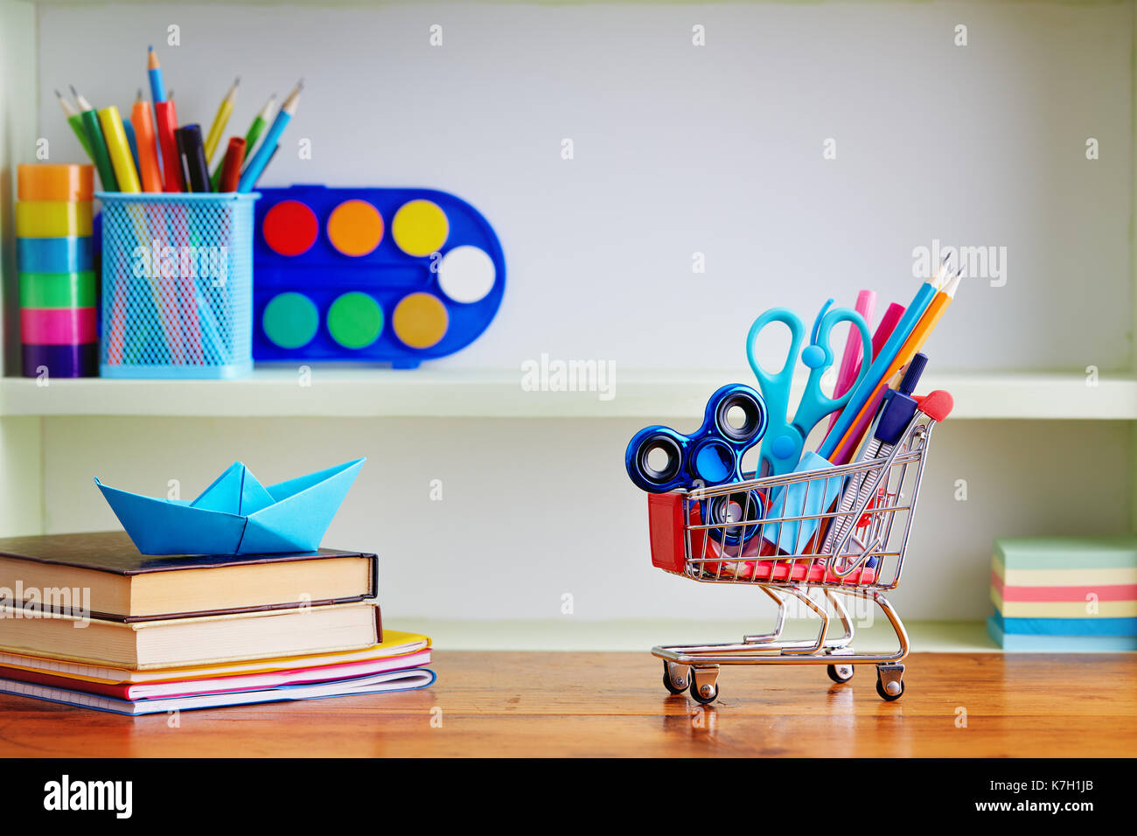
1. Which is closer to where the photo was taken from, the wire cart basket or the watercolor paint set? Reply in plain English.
The nearer one is the wire cart basket.
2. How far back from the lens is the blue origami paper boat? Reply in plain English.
Maybe 905mm.
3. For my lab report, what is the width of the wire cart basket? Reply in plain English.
150mm
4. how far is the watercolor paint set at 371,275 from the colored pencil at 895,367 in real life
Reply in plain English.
About 347mm, straight-line.
